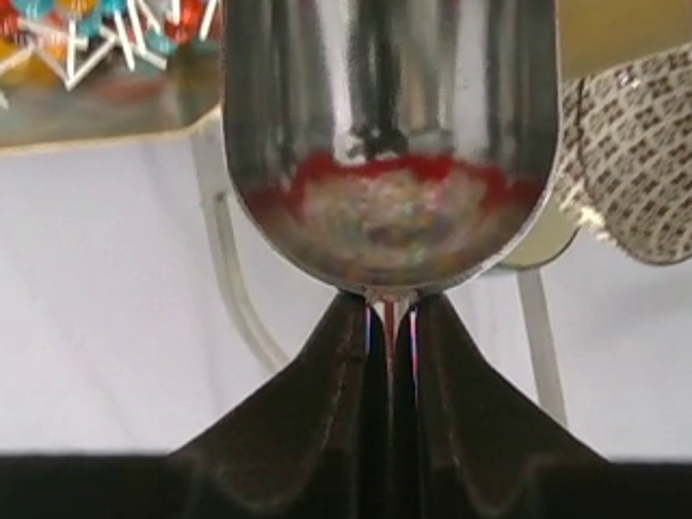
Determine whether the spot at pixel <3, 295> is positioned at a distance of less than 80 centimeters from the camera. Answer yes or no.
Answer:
Yes.
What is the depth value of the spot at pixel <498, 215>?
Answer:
12.5 centimeters.
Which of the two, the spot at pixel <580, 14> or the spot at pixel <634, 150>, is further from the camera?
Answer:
The spot at pixel <634, 150>.
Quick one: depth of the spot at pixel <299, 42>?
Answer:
12.0 centimeters.
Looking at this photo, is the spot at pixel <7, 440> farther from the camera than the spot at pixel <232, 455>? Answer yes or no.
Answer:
Yes.
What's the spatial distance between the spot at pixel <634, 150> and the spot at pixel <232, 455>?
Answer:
35.0 centimeters.
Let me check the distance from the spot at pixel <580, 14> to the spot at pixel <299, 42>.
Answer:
17.8 centimeters.
